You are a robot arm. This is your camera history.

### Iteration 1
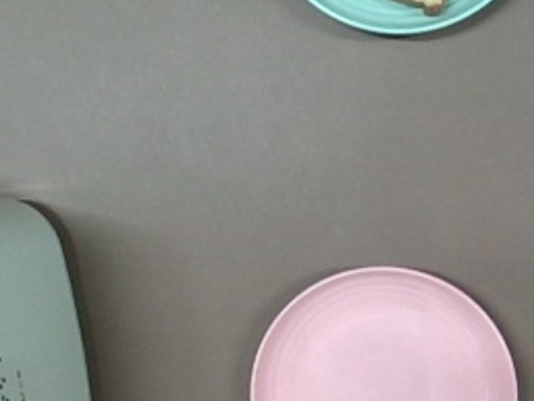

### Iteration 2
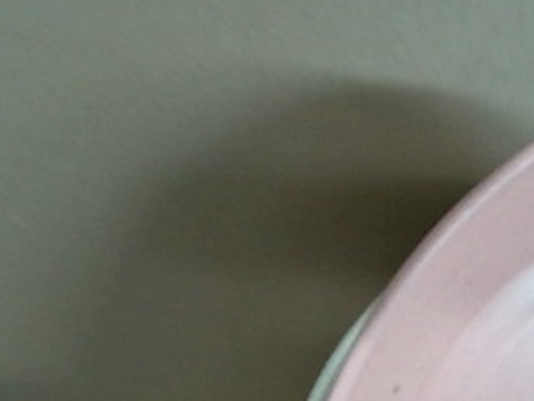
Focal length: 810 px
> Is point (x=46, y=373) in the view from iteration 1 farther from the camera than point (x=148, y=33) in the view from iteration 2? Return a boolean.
true
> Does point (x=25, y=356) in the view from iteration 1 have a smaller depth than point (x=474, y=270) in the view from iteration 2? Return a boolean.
false
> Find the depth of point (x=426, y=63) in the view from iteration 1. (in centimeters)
58.8 centimeters
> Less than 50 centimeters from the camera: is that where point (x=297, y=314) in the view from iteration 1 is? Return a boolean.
false
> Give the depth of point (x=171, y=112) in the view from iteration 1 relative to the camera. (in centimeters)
62.2 centimeters
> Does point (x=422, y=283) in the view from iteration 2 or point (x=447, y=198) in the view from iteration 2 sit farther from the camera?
point (x=447, y=198) in the view from iteration 2
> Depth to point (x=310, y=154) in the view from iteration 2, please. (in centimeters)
24.6 centimeters
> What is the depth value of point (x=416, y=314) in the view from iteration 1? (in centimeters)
59.3 centimeters
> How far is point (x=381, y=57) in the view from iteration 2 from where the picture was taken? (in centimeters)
24.5 centimeters
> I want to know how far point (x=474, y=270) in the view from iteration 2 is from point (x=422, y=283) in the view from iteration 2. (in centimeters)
1.8 centimeters
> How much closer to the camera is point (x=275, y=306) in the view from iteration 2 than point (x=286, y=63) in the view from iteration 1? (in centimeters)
35.5 centimeters
